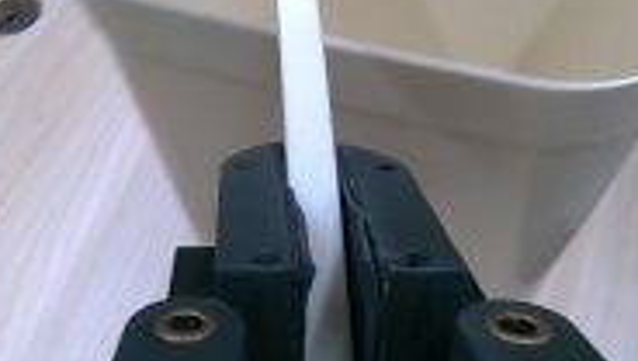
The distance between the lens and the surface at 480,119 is 17 centimeters.
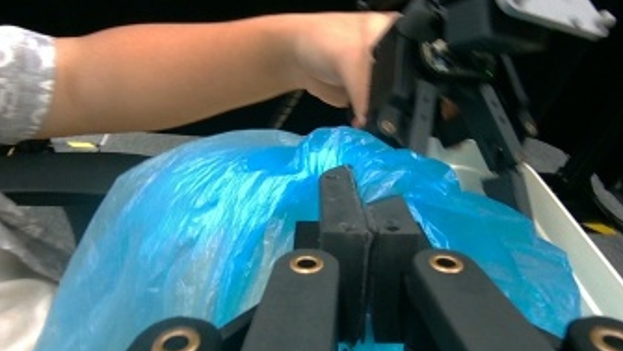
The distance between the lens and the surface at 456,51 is 21 centimeters.
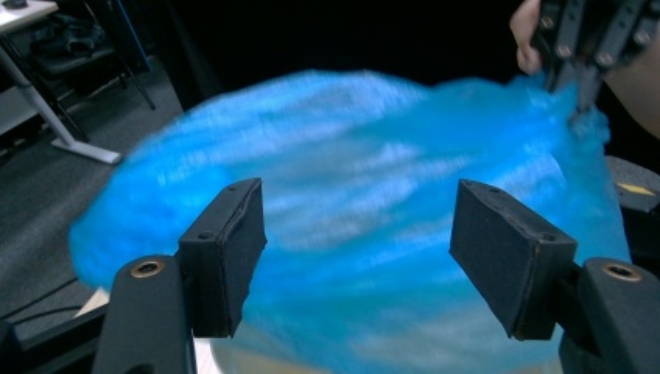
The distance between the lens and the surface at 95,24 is 189 centimeters.
